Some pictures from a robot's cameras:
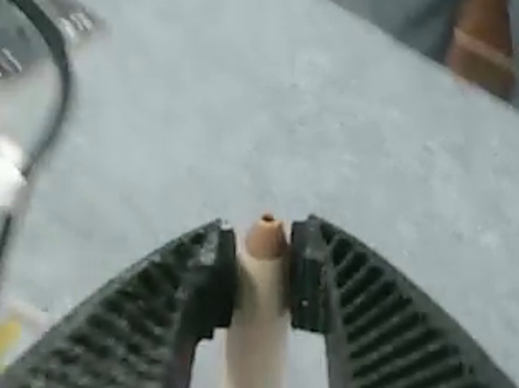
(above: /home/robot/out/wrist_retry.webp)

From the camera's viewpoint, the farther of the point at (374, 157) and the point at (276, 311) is the point at (374, 157).
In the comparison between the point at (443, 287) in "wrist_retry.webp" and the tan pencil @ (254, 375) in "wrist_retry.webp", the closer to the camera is the tan pencil @ (254, 375) in "wrist_retry.webp".
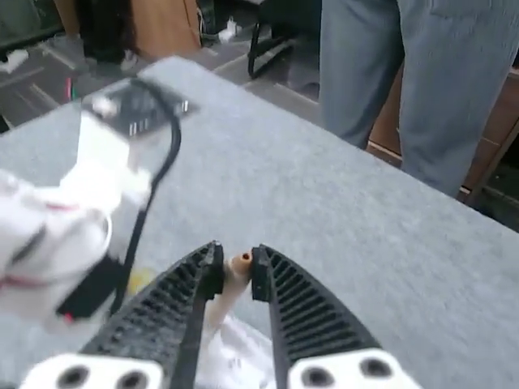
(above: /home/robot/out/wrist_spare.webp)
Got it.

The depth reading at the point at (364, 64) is 711 millimeters.
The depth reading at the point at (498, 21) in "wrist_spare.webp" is 513 millimeters.
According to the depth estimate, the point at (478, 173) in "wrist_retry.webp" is 505 millimeters from the camera.
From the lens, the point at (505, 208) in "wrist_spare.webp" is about 1245 millimeters away.
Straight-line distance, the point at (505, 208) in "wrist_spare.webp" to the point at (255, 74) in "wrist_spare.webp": 1223 millimeters.
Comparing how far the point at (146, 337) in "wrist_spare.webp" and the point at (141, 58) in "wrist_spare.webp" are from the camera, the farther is the point at (141, 58) in "wrist_spare.webp".
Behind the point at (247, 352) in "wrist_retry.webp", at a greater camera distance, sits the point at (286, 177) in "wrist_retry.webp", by 352 millimeters.
